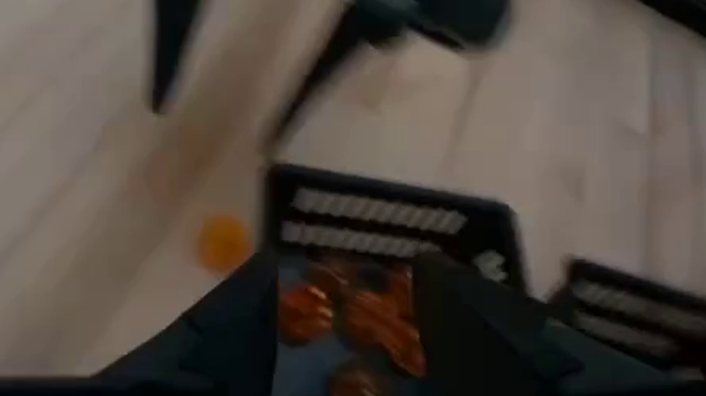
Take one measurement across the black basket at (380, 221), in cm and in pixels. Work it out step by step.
True size ≈ 11.0 cm
Opposite edges: (265, 205), (518, 246)
Size in pixels = √((518 - 265)² + (246 - 205)²) = 256 px
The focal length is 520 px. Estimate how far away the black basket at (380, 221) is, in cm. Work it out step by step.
Distance from the camera = focal length · true size / size in pixels = 520 · 11.0 / 256 = 22.3 cm
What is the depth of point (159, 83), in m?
0.221
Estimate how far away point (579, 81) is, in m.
0.375
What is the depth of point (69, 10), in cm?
27.7
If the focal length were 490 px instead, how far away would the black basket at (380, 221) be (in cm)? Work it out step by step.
Distance from the camera = focal length · true size / size in pixels = 490 · 11.0 / 256 = 21.1 cm
